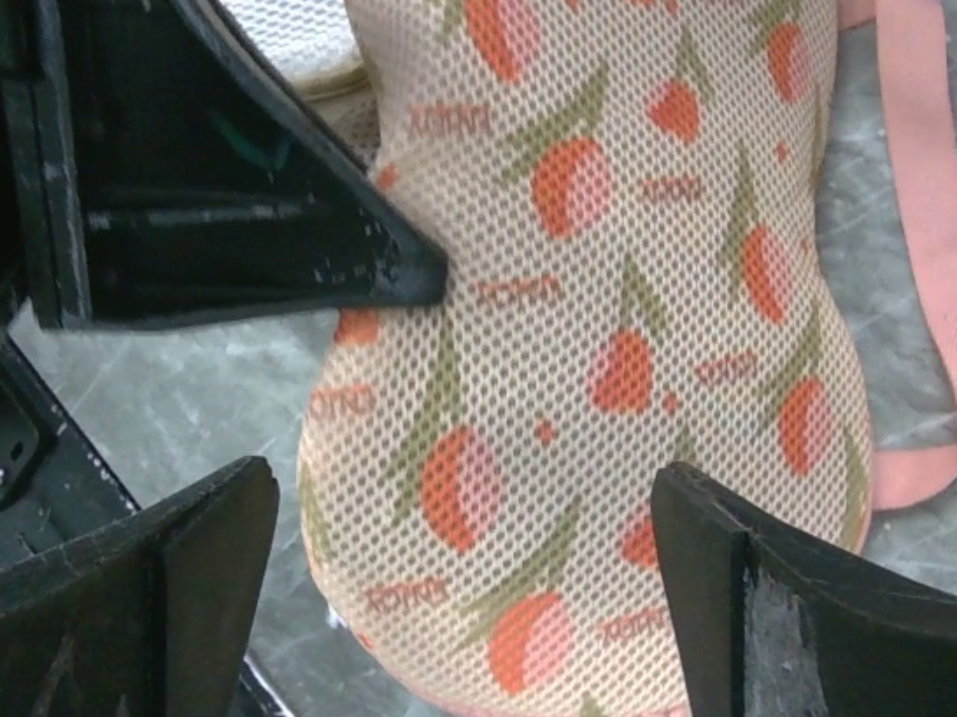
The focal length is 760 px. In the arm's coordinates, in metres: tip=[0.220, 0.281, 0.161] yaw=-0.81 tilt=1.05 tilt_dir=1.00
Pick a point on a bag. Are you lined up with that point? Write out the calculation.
Bag: at (605, 93)
Going straight down, the gripper lands at: (542, 477)
Offset right in the image: about 0.017 m
Offset up in the image: about 0.102 m
Image right, in the arm's axes = (cos(yaw), sin(yaw)) = (cos(-0.81), sin(-0.81)) = (0.689, -0.724)
Image up, in the arm's axes = (-sin(yaw), cos(yaw)) = (0.724, 0.689)
Move = offset right * image right + offset up * image up = 0.017 * (0.689, -0.724) + 0.102 * (0.724, 0.689) = (0.086, 0.058) m
Goal = tip + move = (0.220, 0.281) + (0.086, 0.058) = (0.306, 0.339) m
Distance to move = sqrt(0.086^2 + 0.058^2) = 0.104 m
Lined up (within 0.02 m)? 0.104 >= 0.02, so no
